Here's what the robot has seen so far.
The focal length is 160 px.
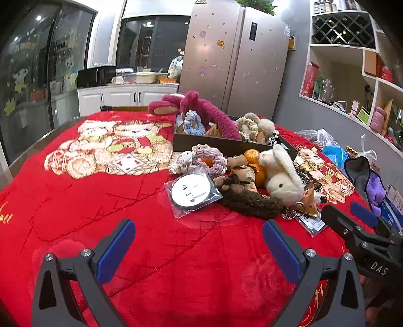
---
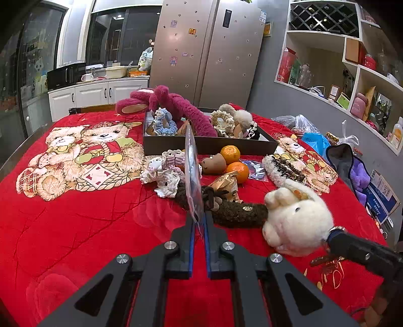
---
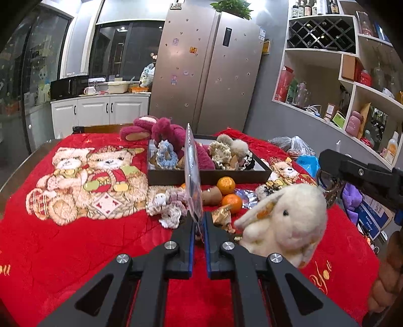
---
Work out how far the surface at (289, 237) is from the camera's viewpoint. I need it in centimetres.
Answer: 10.5 centimeters.
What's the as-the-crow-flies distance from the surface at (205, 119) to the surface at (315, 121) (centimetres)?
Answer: 91.2 centimeters.
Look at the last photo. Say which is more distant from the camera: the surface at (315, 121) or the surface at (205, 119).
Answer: The surface at (205, 119).
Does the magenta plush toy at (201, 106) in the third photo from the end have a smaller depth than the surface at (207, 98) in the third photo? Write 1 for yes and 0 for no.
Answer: 1
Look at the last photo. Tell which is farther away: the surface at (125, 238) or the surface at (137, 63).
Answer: The surface at (137, 63).
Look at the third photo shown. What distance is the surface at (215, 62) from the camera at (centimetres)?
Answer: 103.8 centimeters.
